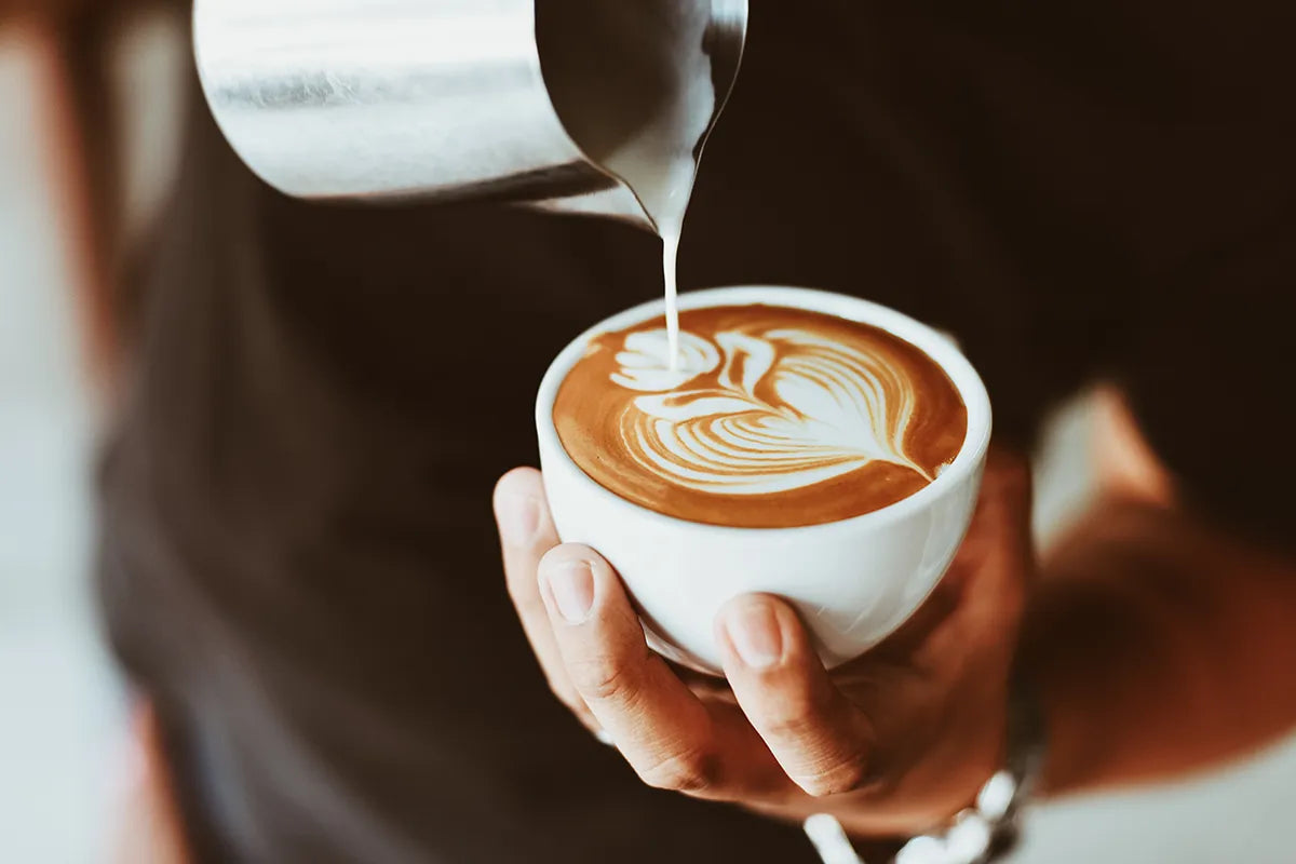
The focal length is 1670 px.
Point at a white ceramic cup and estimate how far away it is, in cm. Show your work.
Location: (772, 563)
Opposite edges: (558, 531), (974, 504)
Size in pixels = √((974 − 558)² + (531 − 504)²) = 417 px
Actual size ≈ 8.7 cm
Depth = focal length × actual size / size in pixels = 1670 × 8.7 / 417 = 34.8 cm
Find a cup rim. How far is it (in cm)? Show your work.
Location: (811, 305)
Opposite edges: (543, 382), (986, 406)
Size in pixels = √((986 − 543)² + (406 − 382)²) = 444 px
Actual size ≈ 10.8 cm
Depth = focal length × actual size / size in pixels = 1670 × 10.8 / 444 = 40.6 cm
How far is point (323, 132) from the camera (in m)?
0.357
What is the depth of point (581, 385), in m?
0.392
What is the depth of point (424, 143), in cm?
34.9
